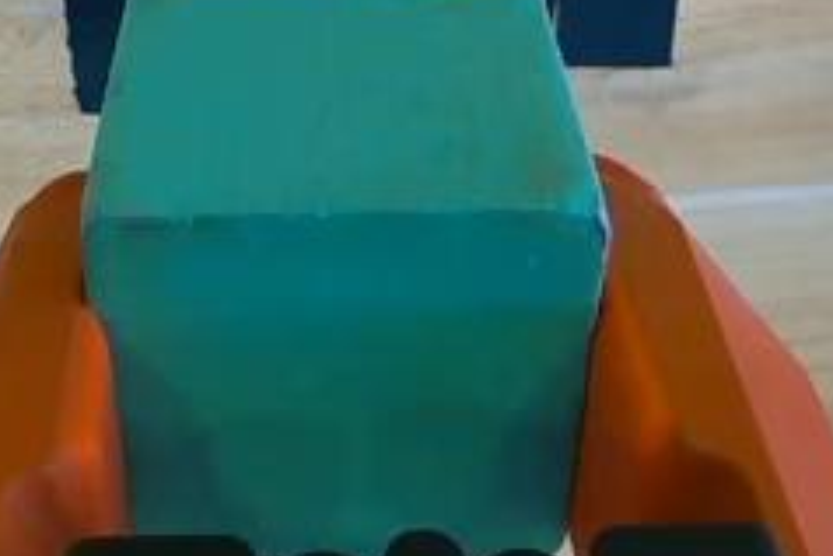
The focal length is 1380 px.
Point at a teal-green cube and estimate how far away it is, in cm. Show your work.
Pixel: (344, 208)
Endpoints: (85, 264), (603, 264)
Span in the image = 603 - 85 = 518 px
Physical span ≈ 4.1 cm
Depth = focal length * physical span / span in the image = 1380 * 4.1 / 518 = 10.9 cm
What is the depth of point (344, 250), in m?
0.110
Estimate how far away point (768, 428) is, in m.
0.099
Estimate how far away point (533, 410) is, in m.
0.118
